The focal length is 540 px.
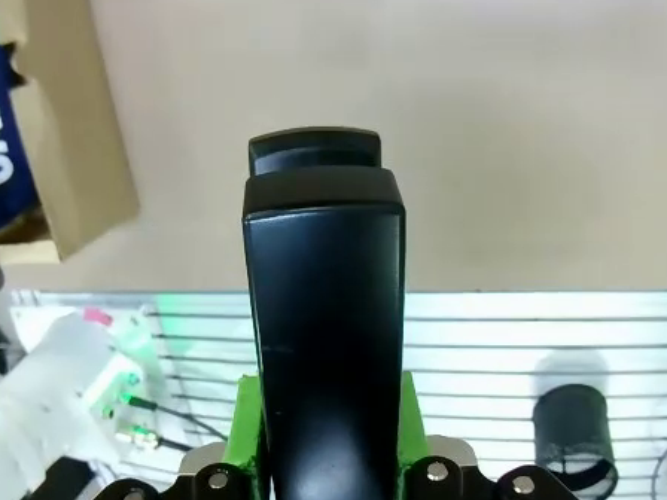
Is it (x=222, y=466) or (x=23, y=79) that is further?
(x=23, y=79)

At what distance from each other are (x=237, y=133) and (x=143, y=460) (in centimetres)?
58.8

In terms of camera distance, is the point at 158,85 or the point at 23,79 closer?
the point at 23,79

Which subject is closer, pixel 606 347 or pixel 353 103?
pixel 353 103

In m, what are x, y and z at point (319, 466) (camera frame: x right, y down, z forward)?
(-0.003, 0.045, 0.106)

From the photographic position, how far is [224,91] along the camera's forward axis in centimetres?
31.1

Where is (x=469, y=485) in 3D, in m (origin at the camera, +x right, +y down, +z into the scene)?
(0.029, 0.048, 0.102)

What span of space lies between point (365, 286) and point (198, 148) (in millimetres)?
265

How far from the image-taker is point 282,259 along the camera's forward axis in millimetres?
91

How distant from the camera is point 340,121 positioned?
0.991 feet

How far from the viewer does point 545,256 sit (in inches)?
11.92

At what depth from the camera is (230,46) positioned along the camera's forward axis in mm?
299

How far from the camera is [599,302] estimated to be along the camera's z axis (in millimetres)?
454

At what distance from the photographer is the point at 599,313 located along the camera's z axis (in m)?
0.46

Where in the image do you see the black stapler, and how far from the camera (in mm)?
[325,340], 97 mm

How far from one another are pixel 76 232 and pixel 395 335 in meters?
0.26

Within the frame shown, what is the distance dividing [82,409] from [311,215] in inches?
22.48

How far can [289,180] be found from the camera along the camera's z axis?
0.10 m
